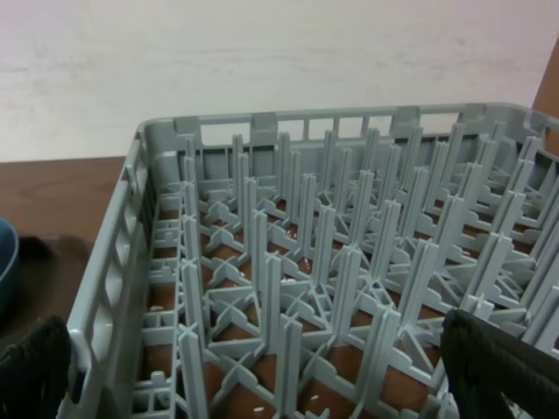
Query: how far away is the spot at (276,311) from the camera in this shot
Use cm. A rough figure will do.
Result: 26 cm.
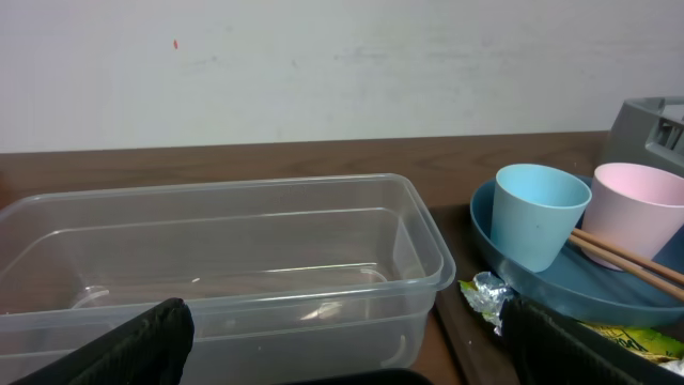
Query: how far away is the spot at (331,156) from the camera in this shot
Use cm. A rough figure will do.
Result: 56 cm.
